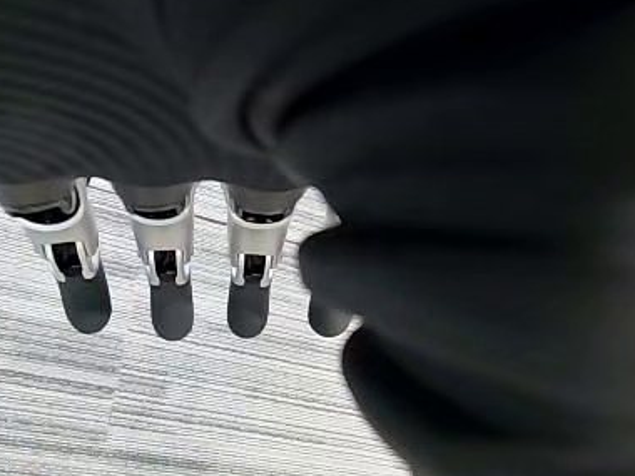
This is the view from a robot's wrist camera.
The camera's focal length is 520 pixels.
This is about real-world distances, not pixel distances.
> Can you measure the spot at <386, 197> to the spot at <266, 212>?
7.6 centimeters
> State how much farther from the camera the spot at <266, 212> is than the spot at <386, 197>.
7.3 centimeters
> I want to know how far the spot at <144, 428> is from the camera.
58.0 centimeters
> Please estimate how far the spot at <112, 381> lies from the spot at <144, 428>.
6.8 centimeters
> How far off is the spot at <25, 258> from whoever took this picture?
62.4 centimeters
